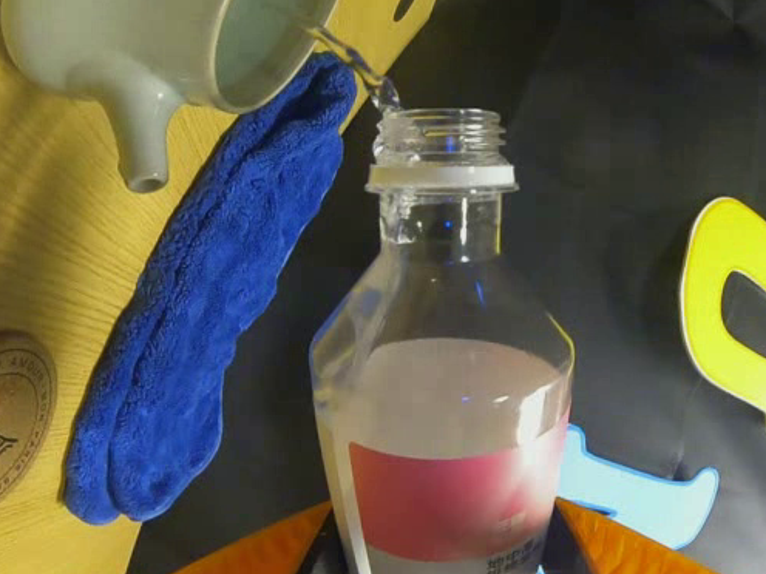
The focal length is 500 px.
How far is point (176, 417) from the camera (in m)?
0.28
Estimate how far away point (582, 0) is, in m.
0.52
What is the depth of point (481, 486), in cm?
8.8
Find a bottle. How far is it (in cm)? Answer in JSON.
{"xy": [440, 354], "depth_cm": 8.9}
